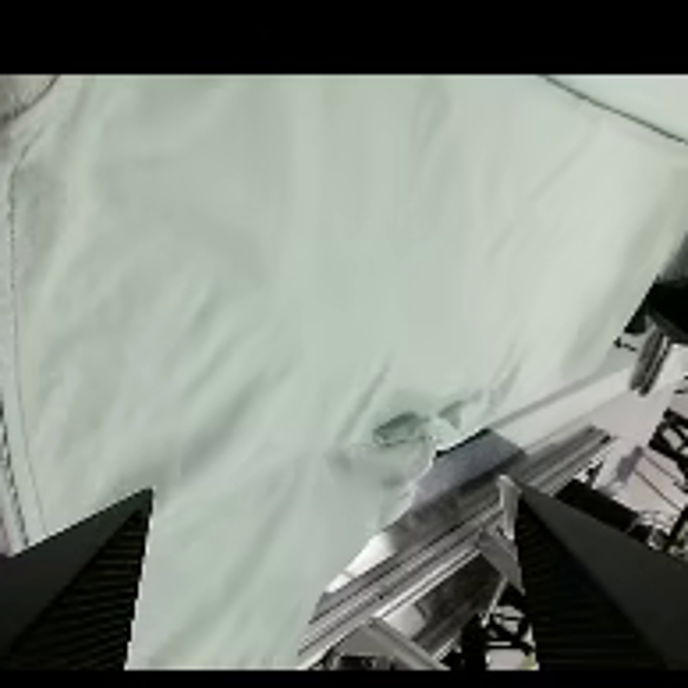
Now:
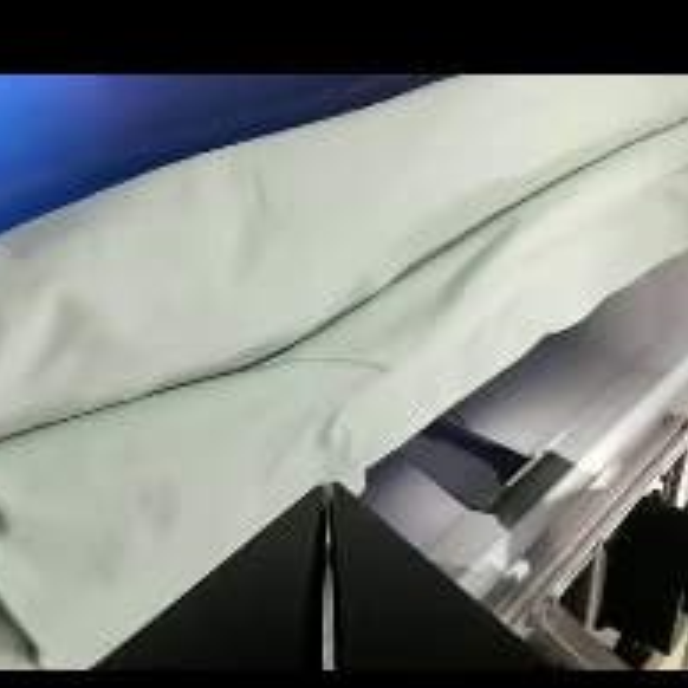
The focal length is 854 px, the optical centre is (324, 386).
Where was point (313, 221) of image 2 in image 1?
out of view
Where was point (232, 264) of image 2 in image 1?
out of view
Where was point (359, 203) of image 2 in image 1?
out of view
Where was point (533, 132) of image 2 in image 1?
out of view
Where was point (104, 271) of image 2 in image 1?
out of view
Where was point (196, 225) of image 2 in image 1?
out of view
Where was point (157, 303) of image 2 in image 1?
out of view
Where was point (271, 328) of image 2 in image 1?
out of view
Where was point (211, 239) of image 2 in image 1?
out of view
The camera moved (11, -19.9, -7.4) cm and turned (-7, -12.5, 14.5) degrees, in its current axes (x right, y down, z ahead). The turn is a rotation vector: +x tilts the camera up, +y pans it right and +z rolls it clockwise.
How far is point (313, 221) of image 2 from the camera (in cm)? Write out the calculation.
In image 1: out of view, so can't triangulate
Depth by eye: about 34.9 cm
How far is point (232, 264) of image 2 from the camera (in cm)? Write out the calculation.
In image 1: out of view, so can't triangulate
Depth by eye: about 32.4 cm
